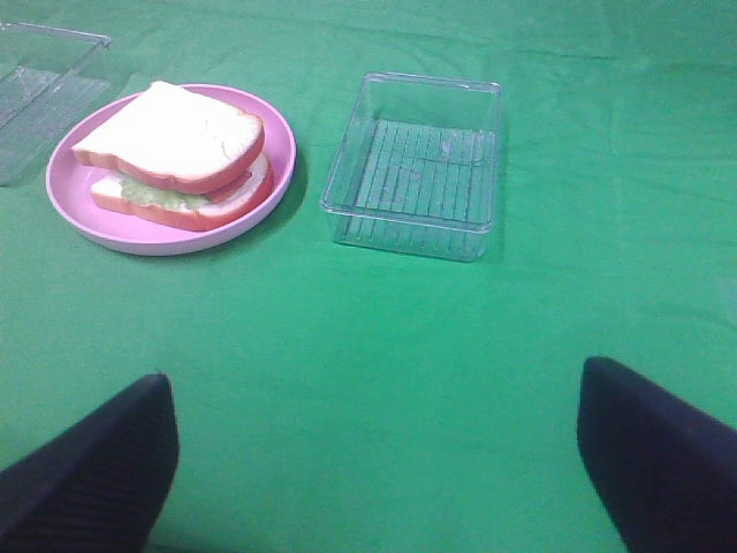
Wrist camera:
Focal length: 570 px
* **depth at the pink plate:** 48.7 centimetres
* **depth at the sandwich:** 45.3 centimetres
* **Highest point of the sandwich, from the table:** 6.1 centimetres
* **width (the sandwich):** 14.9 centimetres
